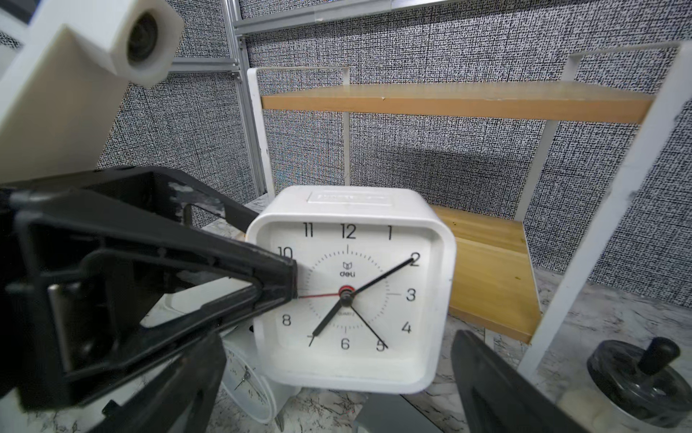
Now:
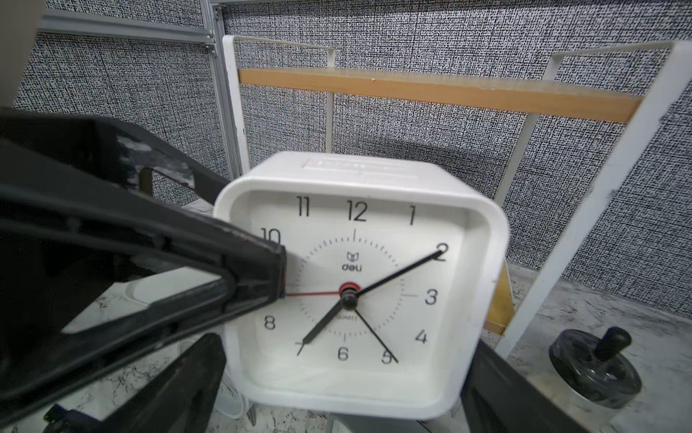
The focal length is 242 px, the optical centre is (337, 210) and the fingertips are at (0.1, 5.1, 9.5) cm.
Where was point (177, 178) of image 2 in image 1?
[212, 210]
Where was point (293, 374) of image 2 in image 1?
[306, 361]
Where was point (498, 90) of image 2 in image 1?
[504, 100]
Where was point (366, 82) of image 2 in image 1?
[377, 101]
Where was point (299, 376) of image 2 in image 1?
[311, 362]
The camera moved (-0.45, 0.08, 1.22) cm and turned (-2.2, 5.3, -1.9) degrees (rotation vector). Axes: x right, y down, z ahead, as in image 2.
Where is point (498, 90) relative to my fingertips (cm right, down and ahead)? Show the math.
Same point in image 1: (504, 100)
Lens distortion: small
Corrected for the turn = (504, 100) rotated by (2.2, -5.3, 1.9) degrees = (479, 100)
Parallax in x = 479 − 498 = -19 px
Pixels from centre = 479 − 337 = 142 px
Depth = (focal length × move right − pixels from centre × move ahead) ÷ parallax = (242 × (-0.45) − 142 × 1.22) ÷ (-19) = (-108.9 − 173.24) ÷ (-19) = -282.14 ÷ (-19) = 14.8 cm
Right of the camera ≈ 9.9 cm
Down from the camera ≈ -6.8 cm
From the fingertips = (right, down, depth) − fingertips = (9.9, -6.8, 14.8) − (0.1, 5.1, 9.5) = (9.8, -11.9, 5.3) cm
Between the fingers? no
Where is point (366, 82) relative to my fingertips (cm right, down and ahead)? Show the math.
Same point in image 1: (377, 101)
Lens distortion: small, but non-square pixels can throw off triangulation
Estimated depth ≈ 18.1 cm
Right of the camera ≈ 2.1 cm
Down from the camera ≈ -8.9 cm
From the fingertips = (right, down, depth) − fingertips = (2.1, -8.9, 18.1) − (0.1, 5.1, 9.5) = (2.0, -14.0, 8.6) cm
Between the fingers? no
